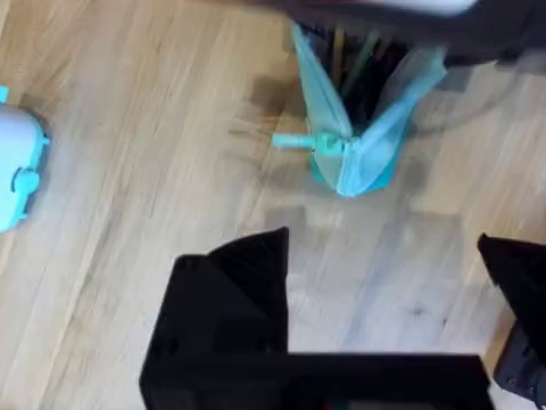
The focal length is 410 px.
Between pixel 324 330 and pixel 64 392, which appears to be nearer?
pixel 324 330

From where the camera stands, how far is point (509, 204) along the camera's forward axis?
39.2 cm

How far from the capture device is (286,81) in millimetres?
418

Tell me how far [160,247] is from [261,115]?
0.174 meters

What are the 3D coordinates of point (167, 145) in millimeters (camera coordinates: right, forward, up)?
(-110, 439, 62)

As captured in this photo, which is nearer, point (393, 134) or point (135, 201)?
point (393, 134)

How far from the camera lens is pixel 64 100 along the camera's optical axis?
0.456 m

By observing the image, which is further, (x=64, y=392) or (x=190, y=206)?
(x=64, y=392)

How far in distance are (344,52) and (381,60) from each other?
0.040 meters

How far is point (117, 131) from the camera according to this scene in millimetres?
446

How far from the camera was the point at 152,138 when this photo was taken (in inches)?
17.36

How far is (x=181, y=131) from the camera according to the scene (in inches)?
17.17

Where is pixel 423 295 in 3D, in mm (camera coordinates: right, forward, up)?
(151, 406, -90)

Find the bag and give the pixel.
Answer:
(367, 125)

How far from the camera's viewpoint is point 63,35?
453mm

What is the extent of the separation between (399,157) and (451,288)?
5.48 inches

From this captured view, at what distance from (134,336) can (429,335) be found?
31.1cm

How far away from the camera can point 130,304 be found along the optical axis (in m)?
0.454
